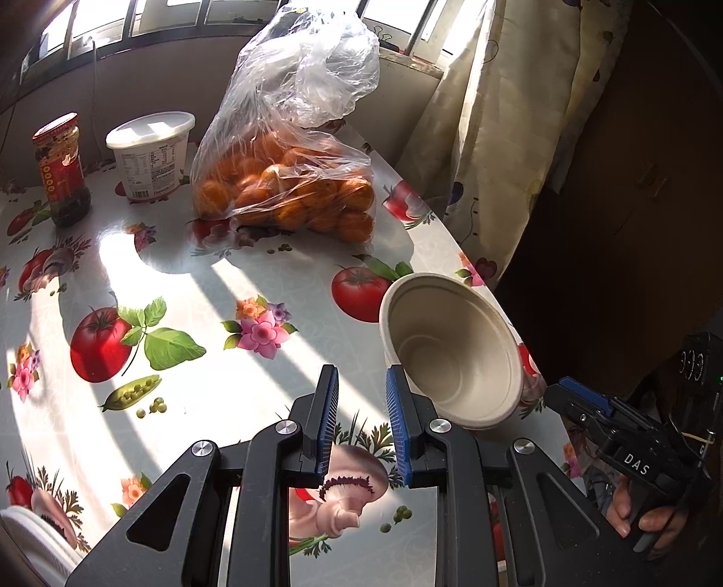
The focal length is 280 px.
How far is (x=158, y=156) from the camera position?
0.21 m

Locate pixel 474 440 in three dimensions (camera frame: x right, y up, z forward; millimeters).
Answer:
(34, -41, 71)

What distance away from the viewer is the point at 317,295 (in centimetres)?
24.4

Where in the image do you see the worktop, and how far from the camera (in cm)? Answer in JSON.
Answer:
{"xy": [235, 280], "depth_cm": 22.6}

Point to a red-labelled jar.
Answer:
(63, 172)

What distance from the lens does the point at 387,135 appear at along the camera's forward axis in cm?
54.6

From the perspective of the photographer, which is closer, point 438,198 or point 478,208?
point 478,208

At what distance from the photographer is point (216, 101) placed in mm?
345

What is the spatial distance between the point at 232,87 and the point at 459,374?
0.34 m

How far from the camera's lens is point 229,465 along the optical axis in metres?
0.06

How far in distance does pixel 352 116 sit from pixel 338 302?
449 mm

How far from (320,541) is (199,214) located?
0.998 feet

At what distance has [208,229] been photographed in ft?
0.83

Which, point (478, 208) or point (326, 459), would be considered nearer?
point (326, 459)

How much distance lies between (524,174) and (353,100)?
346mm

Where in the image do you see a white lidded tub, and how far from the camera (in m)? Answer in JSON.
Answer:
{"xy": [152, 154], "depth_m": 0.206}

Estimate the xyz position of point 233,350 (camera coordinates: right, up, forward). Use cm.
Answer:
(-9.3, -3.5, 18.9)

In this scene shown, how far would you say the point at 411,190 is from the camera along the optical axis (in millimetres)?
345

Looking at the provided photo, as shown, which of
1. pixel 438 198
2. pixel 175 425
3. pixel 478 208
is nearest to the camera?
pixel 175 425

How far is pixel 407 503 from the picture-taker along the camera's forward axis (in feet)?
0.51
